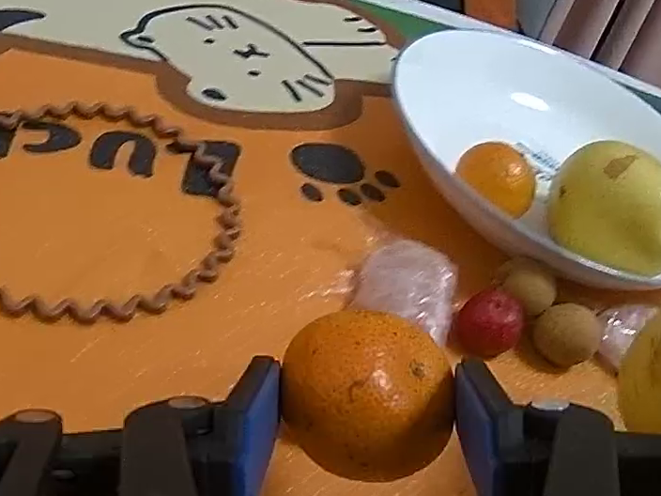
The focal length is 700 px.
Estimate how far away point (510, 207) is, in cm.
31.0
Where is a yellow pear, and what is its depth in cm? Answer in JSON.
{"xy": [657, 393], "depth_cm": 17.9}
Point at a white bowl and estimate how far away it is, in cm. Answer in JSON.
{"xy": [464, 87], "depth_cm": 39.7}
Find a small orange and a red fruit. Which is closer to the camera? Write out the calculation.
Small orange: at (490, 168), depth ≈ 31.1 cm
Red fruit: at (490, 320), depth ≈ 26.9 cm
Depths: 26.9 < 31.1
Answer: red fruit
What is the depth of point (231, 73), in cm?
37.2
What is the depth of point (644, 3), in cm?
161.3
